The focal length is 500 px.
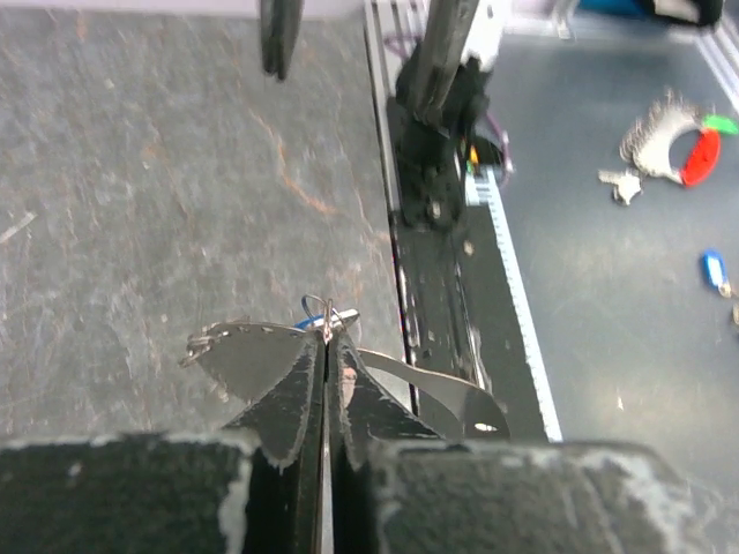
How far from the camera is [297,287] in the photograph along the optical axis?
489 millimetres

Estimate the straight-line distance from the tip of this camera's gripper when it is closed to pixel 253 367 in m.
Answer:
0.025

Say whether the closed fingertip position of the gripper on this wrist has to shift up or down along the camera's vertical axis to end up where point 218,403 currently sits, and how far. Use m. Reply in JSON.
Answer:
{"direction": "down", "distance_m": 0.090}

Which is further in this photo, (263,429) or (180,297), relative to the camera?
(180,297)

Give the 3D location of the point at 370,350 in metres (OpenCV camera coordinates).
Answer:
(0.000, 0.069, 0.468)

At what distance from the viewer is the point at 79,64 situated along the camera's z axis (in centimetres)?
59.7

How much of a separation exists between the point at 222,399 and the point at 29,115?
41.3 cm

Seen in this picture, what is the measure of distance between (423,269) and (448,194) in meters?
0.099

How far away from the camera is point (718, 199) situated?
630 mm

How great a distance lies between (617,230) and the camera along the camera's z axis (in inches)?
22.95

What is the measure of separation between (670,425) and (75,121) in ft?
2.283

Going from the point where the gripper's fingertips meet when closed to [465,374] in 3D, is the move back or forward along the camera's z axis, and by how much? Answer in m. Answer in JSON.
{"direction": "forward", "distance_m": 0.321}

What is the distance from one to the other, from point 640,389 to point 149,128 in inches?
23.12

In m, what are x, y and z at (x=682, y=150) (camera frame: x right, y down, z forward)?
(0.399, -0.162, 0.664)

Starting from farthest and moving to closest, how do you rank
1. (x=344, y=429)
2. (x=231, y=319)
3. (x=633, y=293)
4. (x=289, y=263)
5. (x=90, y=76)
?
(x=90, y=76) → (x=633, y=293) → (x=289, y=263) → (x=231, y=319) → (x=344, y=429)

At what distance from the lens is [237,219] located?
0.518m

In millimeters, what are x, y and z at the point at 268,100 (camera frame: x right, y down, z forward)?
(-126, -218, 611)

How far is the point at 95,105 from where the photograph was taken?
0.568 metres

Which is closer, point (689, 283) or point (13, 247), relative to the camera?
point (13, 247)

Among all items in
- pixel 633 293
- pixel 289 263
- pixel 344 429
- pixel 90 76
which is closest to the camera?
pixel 344 429

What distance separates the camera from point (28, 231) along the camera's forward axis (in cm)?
47.5

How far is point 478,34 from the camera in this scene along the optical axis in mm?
440

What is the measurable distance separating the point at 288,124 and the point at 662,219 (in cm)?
45.2

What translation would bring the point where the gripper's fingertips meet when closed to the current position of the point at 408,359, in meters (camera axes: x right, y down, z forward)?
(0.048, 0.058, 0.322)

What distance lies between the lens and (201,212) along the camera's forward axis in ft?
1.692

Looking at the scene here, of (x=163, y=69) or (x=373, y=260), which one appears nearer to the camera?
(x=373, y=260)

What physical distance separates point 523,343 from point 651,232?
226 millimetres
